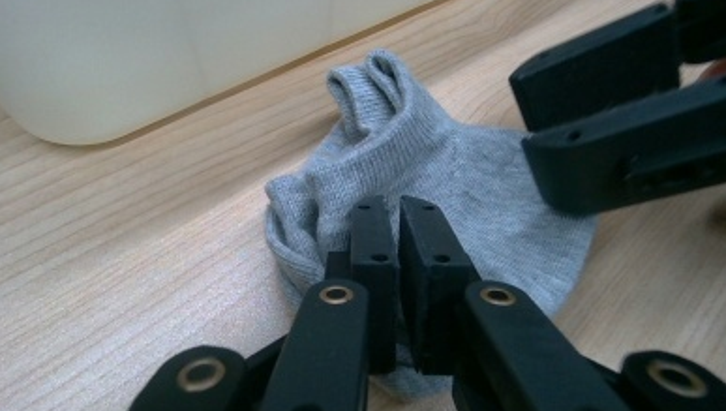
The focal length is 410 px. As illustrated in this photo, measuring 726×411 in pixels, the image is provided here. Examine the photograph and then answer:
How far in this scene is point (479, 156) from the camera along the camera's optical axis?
0.113 meters

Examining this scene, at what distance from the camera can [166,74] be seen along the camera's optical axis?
0.130 meters

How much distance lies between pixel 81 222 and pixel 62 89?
3.9 cm

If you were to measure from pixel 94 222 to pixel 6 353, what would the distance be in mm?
40

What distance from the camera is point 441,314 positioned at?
0.068 m

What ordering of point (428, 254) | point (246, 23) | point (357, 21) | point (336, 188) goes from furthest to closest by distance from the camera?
point (357, 21) > point (246, 23) > point (336, 188) > point (428, 254)

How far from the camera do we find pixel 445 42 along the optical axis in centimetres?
19.1

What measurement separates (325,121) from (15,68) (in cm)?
9.2

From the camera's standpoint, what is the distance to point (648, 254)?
0.131 m

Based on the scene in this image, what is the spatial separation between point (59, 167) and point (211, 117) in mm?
52

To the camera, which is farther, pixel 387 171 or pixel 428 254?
pixel 387 171

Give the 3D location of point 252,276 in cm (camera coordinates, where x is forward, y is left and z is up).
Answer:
(11.5, 3.2, -2.0)

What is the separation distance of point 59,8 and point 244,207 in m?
0.069

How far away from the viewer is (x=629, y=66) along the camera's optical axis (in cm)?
11.3

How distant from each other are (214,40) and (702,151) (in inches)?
5.37

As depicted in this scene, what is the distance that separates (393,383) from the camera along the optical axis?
91 millimetres

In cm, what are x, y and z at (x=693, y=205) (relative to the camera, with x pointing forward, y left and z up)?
(14.5, -11.6, 0.0)

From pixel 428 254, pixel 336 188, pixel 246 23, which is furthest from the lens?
pixel 246 23

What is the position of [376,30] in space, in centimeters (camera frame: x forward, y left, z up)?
(19.0, -0.6, 8.1)

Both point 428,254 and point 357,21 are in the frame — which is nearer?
point 428,254

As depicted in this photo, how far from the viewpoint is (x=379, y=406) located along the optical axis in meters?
0.092

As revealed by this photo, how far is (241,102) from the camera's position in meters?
0.156
